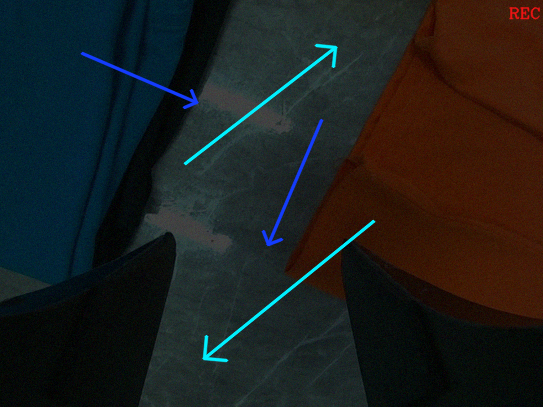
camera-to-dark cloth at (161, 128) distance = 8.3 inches
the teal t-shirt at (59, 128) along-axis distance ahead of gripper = 2.5 inches
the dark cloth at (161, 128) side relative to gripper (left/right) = Left
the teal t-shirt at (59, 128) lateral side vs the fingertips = Left
